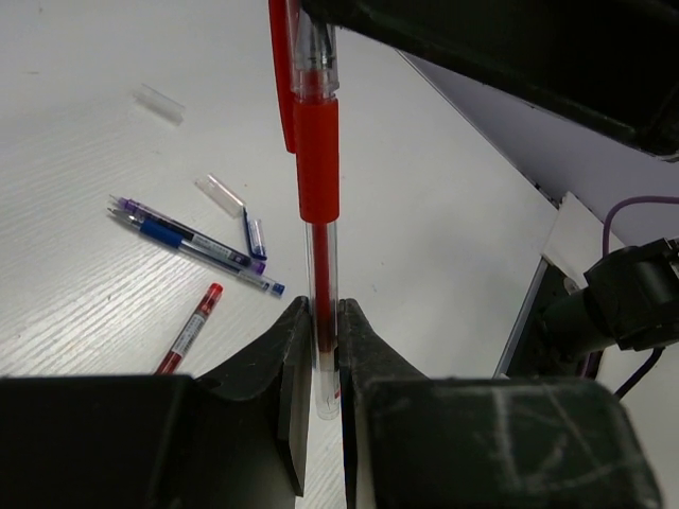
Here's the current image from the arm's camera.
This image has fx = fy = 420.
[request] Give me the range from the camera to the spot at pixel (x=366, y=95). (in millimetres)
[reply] Approximately 521 millimetres.
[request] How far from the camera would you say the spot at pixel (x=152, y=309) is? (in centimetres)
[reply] 27.6 centimetres.
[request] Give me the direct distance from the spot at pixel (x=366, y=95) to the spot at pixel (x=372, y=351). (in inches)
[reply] Close to 19.1 inches.
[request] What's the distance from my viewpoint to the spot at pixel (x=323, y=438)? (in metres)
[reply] I'd say 0.288 metres.
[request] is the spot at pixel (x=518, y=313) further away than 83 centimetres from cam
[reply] no
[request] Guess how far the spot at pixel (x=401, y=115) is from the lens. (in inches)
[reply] The camera is 21.2 inches from the spot at pixel (x=401, y=115).
